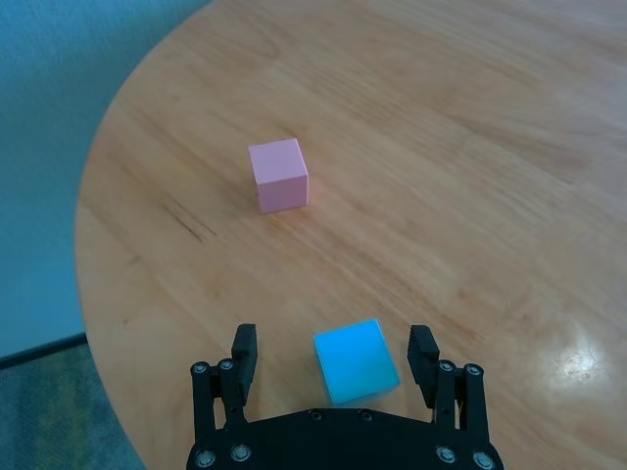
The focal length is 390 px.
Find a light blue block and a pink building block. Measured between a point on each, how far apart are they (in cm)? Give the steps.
Light blue block: pixel (358, 366), depth ~ 16.4 cm
Pink building block: pixel (281, 176), depth ~ 21.9 cm
Offset in the image plane ~ 9.7 cm
Depth offset = 21.9 - 16.4 = 5.5 cm
Distance = sqrt(offset in the image plane**2 + depth offset**2) = sqrt(9.7**2 + 5.5**2) = 11.2 cm
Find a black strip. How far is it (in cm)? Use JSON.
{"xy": [55, 347], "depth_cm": 93.4}
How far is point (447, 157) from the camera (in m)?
0.265
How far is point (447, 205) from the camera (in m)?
0.245
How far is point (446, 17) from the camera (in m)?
0.354
